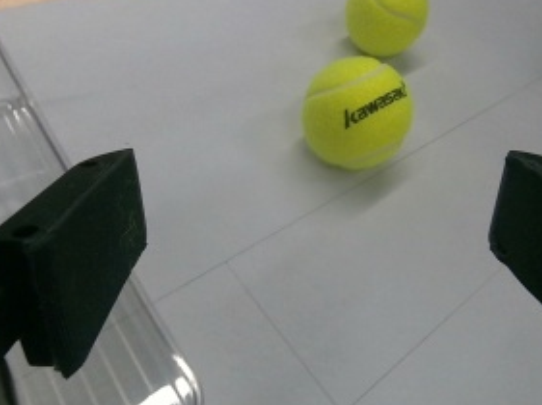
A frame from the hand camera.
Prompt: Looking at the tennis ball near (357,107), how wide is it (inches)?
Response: 2.4 in

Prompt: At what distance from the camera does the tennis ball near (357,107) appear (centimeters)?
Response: 22.5 cm

